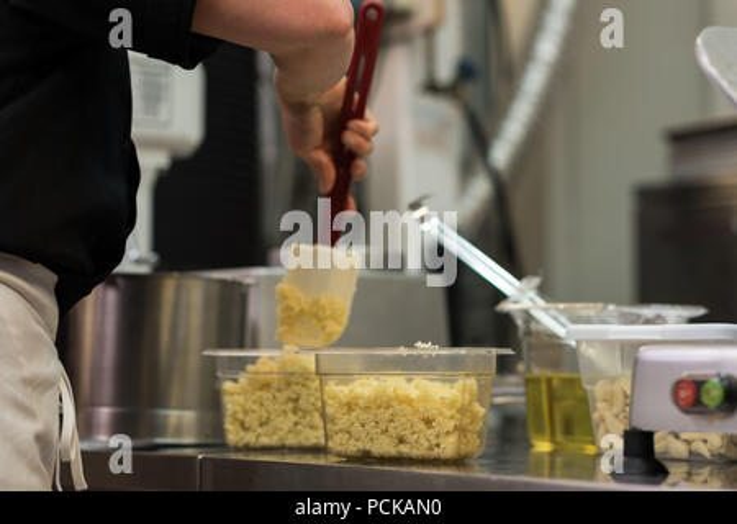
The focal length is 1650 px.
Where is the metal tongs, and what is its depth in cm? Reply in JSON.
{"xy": [490, 269], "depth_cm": 170.3}
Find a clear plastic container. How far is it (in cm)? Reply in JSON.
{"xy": [406, 402], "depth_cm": 153.8}
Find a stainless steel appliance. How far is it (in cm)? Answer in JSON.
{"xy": [151, 357], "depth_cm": 180.6}
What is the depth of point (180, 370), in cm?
182.4
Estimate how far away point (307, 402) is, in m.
1.69
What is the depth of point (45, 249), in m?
1.39
